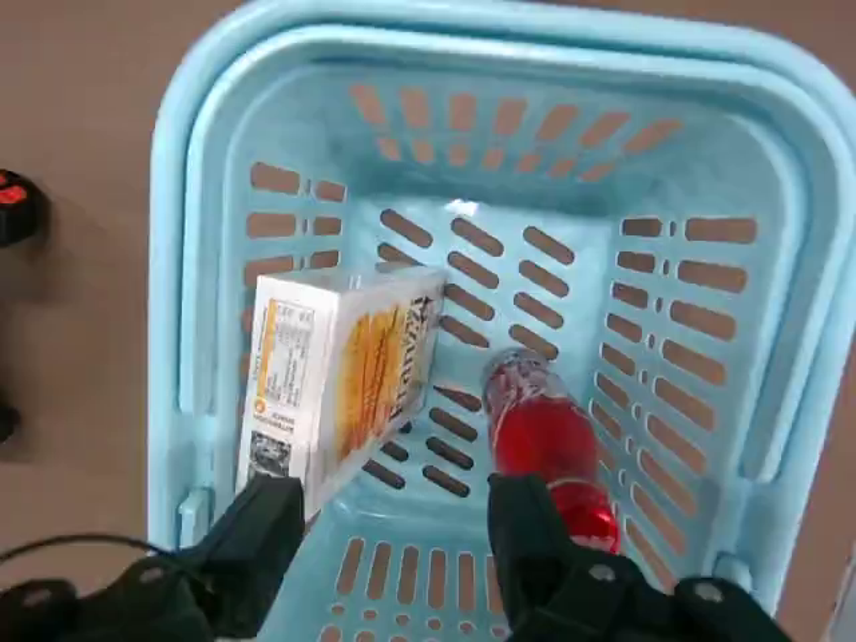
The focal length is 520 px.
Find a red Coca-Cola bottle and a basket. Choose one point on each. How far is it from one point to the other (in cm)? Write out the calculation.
Red Coca-Cola bottle: pixel (542, 434), depth ≈ 22.6 cm
Basket: pixel (625, 186), depth ≈ 27.9 cm
Gap across the image ≈ 13.5 cm
Depth gap = 27.9 − 22.6 = 5.3 cm
Straight-line distance = √(gap across the image² + depth gap²) = √(13.5² + 5.3²) = 14.5 cm
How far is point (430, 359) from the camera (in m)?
0.344
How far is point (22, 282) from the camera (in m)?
0.360
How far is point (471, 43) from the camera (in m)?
0.156
